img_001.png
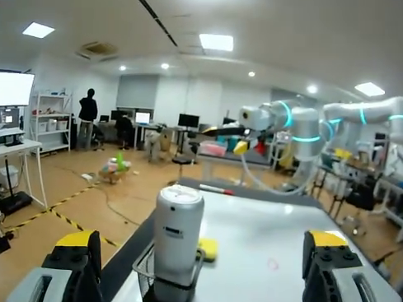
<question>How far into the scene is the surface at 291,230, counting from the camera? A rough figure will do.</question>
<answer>About 0.4 metres.</answer>
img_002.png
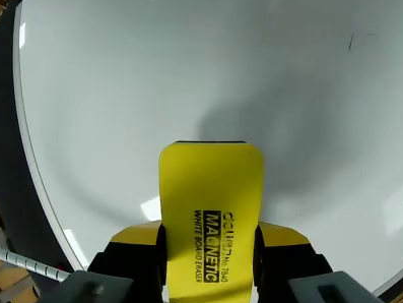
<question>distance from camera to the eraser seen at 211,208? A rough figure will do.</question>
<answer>About 0.1 metres.</answer>
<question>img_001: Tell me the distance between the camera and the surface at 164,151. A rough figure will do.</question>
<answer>About 4.0 metres.</answer>
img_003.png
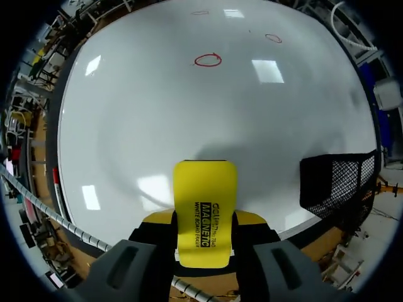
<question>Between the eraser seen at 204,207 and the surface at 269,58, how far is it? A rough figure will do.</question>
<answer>About 0.2 metres.</answer>
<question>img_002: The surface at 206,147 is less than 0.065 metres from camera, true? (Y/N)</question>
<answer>N.</answer>
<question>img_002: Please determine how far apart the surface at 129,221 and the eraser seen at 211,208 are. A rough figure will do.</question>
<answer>About 0.1 metres.</answer>
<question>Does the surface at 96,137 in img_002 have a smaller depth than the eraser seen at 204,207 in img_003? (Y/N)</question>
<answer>N.</answer>
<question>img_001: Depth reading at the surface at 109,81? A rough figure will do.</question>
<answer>About 5.0 metres.</answer>
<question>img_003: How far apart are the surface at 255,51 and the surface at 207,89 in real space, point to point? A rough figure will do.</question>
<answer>About 0.1 metres.</answer>
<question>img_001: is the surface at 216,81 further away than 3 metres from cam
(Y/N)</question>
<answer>Y.</answer>
